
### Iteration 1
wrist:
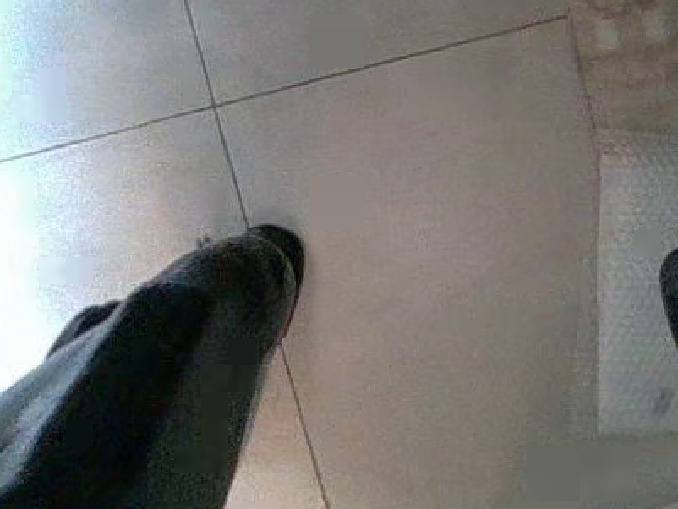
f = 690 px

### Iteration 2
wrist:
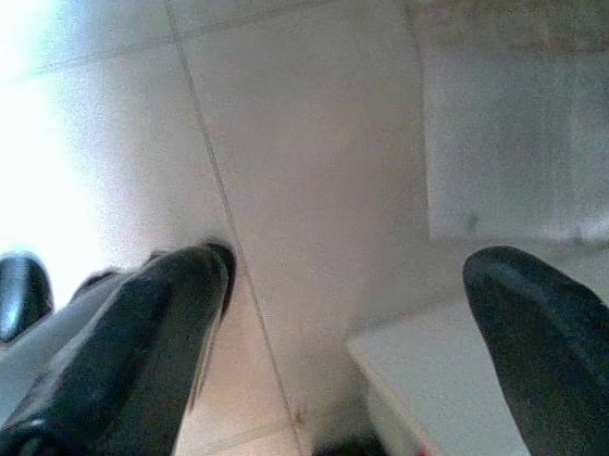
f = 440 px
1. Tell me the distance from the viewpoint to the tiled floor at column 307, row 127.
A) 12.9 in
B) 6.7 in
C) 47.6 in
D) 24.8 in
D)
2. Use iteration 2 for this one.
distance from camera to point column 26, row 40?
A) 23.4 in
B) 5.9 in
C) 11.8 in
A)
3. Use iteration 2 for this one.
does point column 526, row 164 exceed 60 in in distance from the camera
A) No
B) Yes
A)
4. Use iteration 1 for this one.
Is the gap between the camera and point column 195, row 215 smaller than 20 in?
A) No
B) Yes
A)
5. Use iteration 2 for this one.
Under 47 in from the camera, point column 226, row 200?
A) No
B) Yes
B)
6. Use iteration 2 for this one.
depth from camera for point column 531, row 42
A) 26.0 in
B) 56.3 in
A)
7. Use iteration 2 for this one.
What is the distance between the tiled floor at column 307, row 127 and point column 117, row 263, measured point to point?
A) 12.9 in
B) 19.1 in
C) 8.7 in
A)
